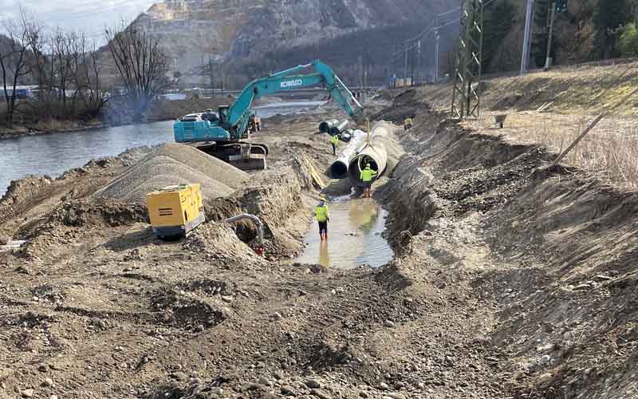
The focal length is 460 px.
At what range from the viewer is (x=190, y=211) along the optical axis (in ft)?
35.5

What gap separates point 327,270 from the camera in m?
10.0

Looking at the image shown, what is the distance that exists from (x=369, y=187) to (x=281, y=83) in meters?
6.26

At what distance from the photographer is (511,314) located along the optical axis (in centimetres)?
655

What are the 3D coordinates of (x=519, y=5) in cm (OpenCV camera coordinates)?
(2917, -2812, 6625)

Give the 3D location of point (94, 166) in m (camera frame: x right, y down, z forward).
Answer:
(-11.90, -1.75, 24.16)

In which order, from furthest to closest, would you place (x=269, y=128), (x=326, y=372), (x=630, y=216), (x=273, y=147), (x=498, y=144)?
(x=269, y=128)
(x=273, y=147)
(x=498, y=144)
(x=630, y=216)
(x=326, y=372)

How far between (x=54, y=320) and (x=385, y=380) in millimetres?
5096

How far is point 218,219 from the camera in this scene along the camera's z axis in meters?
12.8

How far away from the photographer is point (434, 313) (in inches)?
282

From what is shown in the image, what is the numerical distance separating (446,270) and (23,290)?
771 cm

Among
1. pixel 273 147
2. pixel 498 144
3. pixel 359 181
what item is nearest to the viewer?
pixel 498 144

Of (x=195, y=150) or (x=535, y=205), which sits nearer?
(x=535, y=205)

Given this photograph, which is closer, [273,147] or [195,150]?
[195,150]

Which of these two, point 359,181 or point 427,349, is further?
point 359,181

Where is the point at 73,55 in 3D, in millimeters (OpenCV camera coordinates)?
(-34586, -20301, 64250)

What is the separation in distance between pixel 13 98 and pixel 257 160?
45893 millimetres

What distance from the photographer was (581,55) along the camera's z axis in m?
47.3

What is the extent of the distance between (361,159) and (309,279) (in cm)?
1336

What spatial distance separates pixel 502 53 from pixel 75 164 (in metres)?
52.8

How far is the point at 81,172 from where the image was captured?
22453 millimetres

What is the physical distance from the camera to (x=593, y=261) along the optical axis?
652 cm

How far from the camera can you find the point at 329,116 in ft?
168
